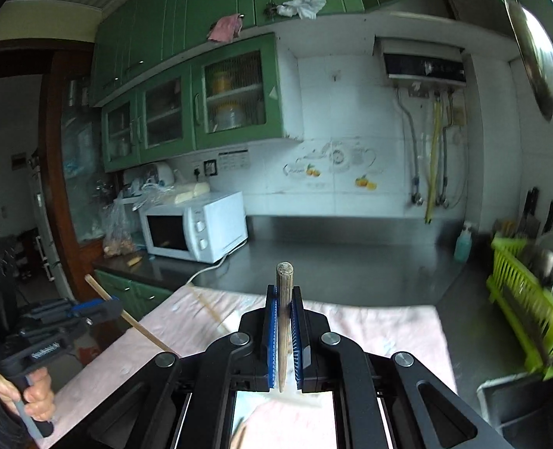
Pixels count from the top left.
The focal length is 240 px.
Can you tell how far point 276,139 is from the camera?
=> 802 millimetres.
For this image, determine the depth of point 445,74.
=> 591 millimetres.
Looking at this photo, what's the depth of point 150,141?
=> 961 millimetres.
Point 241,240 vs point 353,149: is the first one nearer the camera?
=> No.
How far away does point 349,79 sit from the point where this was shot?
=> 885 millimetres.
